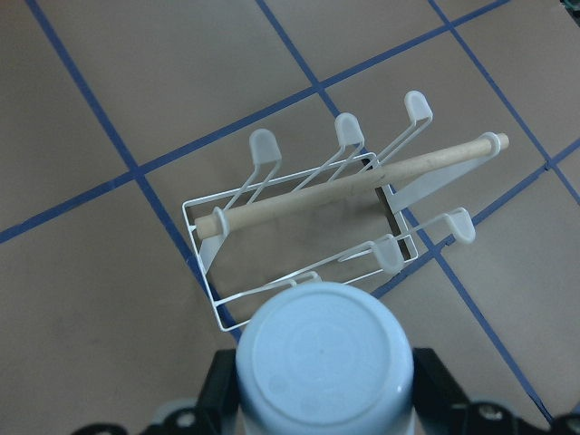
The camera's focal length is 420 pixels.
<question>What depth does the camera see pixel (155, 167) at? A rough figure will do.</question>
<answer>435 millimetres</answer>
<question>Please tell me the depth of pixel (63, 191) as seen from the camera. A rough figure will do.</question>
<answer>405 millimetres</answer>
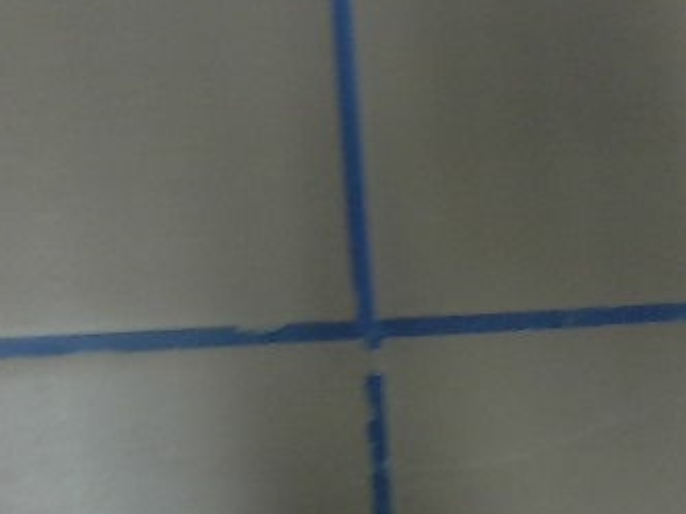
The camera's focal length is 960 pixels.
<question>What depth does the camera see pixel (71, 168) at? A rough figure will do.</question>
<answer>456 millimetres</answer>
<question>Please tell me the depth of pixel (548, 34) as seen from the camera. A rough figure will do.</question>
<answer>491 millimetres</answer>
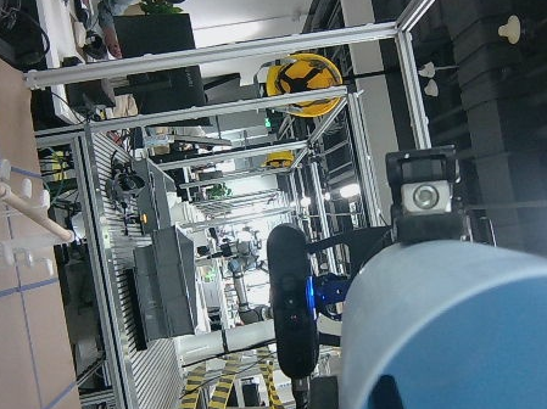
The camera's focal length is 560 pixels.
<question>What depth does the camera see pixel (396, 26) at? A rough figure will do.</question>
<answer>1296 millimetres</answer>
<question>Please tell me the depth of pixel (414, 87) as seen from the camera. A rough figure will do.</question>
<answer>1331 millimetres</answer>
